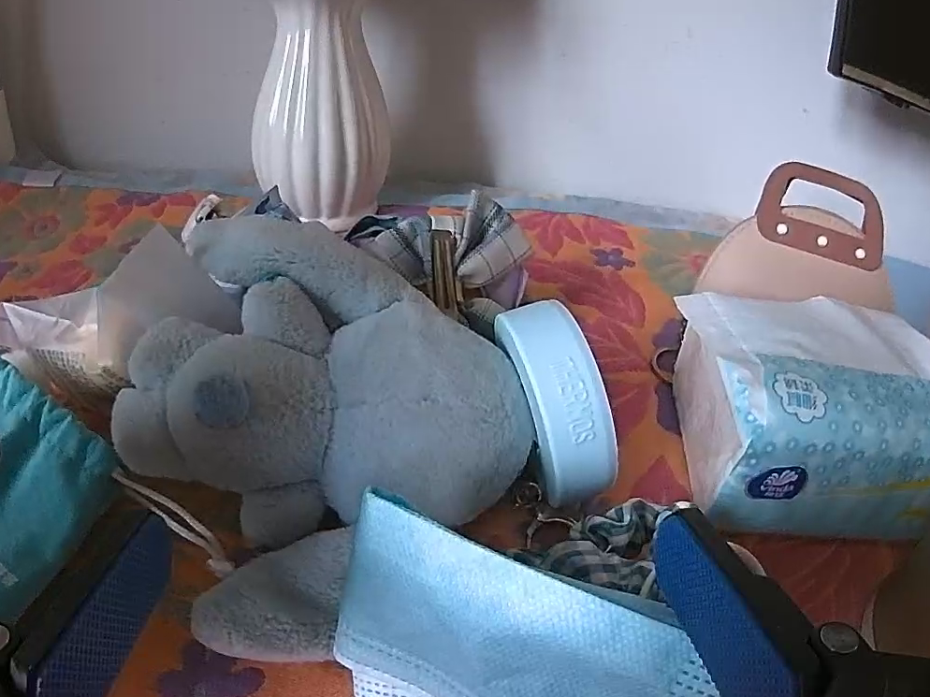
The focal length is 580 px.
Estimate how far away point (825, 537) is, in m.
0.17
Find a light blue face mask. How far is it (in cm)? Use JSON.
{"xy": [581, 679], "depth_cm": 10.2}
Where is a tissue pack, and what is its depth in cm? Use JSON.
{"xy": [825, 417], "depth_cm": 14.9}
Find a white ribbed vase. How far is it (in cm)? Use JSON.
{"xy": [321, 134], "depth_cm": 33.0}
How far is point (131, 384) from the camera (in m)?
0.18
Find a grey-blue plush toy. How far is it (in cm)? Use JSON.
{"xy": [347, 387], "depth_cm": 16.9}
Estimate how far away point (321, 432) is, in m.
0.17
